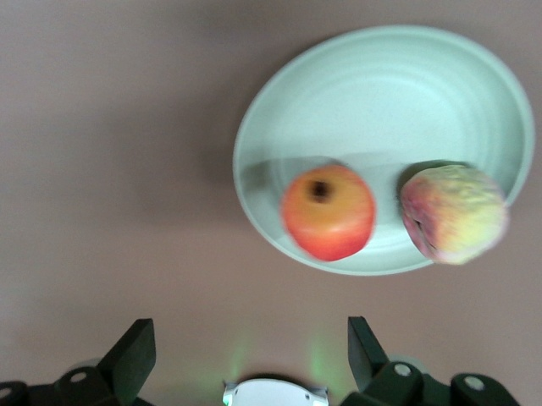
how far sideways is the fruit near 328,207 from the tool tip
a) right: 0.052 m
b) left: 0.052 m
a
Estimate the straight-line distance from the gripper tips to the plate near 381,101.
a) 0.184 m
b) 0.087 m
a
How far ahead along the tool axis is the fruit near 328,207 from the TCP?
a) 0.020 m
b) 0.041 m
c) 0.083 m
c
